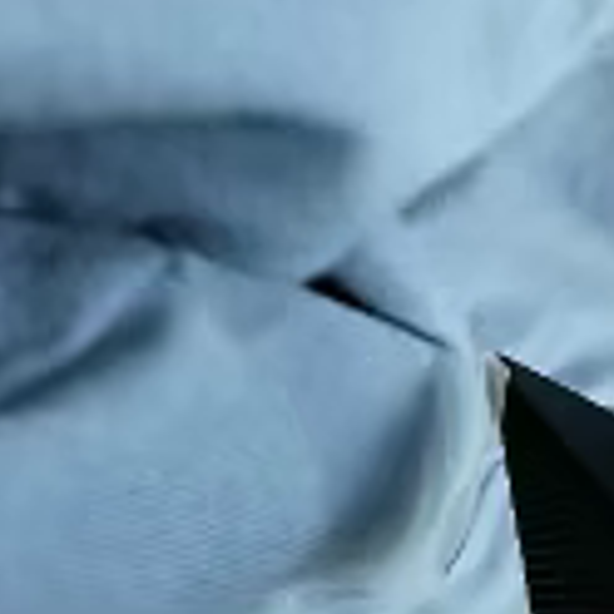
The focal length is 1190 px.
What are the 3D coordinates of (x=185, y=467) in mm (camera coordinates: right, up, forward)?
(-20, -27, 200)

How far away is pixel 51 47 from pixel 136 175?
0.028 meters

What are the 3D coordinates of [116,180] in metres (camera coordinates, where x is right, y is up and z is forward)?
(-0.028, 0.019, 0.174)

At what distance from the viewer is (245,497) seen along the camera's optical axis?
0.210m

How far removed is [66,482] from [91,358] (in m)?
0.021

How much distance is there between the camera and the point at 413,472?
0.232 metres

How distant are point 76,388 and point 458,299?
0.086 meters

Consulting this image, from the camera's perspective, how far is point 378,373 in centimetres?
22.2

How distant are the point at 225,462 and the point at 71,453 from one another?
0.103 ft

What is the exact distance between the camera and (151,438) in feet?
0.630

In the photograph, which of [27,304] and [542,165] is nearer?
[27,304]

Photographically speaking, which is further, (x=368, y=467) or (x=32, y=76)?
(x=368, y=467)

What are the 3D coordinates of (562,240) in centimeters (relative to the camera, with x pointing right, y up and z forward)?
(5.2, 1.4, 24.7)

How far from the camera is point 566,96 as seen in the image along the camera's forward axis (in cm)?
23.6

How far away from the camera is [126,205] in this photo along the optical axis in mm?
177

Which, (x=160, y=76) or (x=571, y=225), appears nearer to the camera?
(x=160, y=76)

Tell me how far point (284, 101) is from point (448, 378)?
0.249ft

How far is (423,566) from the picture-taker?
249 mm

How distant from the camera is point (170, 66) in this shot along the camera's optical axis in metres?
0.166

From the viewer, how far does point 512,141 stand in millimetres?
231

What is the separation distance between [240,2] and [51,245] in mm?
45
